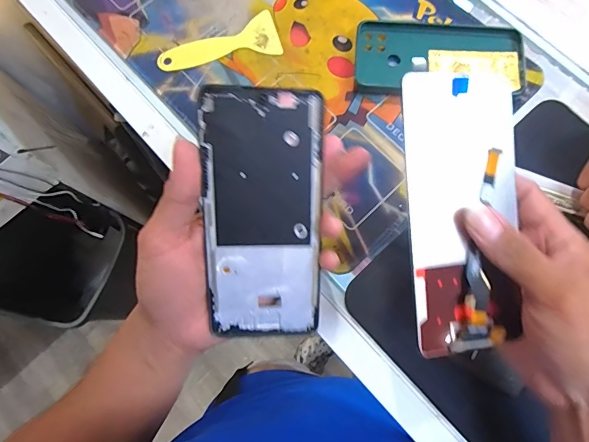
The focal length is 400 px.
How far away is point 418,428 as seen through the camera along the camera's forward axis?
314mm

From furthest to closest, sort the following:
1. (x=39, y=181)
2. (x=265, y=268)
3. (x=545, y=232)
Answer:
(x=39, y=181) → (x=265, y=268) → (x=545, y=232)

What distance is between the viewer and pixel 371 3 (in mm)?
416

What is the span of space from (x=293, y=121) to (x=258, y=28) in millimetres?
235

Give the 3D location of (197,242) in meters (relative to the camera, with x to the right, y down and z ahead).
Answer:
(-0.060, 0.014, 0.264)

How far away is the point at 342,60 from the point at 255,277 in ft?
0.838

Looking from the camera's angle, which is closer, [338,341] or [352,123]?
[338,341]

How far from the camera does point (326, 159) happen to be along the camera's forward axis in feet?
0.819

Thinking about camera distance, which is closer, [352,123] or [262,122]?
[262,122]

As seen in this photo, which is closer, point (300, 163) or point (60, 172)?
point (300, 163)

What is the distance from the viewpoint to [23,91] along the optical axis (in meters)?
1.206

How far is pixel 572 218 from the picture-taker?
0.332m

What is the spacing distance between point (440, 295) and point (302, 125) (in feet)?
0.432

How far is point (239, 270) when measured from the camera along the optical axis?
273 mm

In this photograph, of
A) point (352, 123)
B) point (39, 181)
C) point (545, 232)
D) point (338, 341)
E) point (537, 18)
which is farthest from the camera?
point (39, 181)

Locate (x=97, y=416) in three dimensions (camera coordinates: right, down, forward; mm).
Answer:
(-143, 144, 314)

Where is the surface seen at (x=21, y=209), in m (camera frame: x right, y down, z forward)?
(-0.530, -0.023, 0.858)

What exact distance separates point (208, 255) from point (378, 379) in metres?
0.175

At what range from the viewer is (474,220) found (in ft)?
0.706

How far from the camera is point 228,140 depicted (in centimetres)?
24.7

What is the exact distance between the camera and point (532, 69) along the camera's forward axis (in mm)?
373

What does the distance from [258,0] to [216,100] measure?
0.259 m

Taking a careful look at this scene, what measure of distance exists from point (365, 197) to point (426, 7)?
8.74 inches
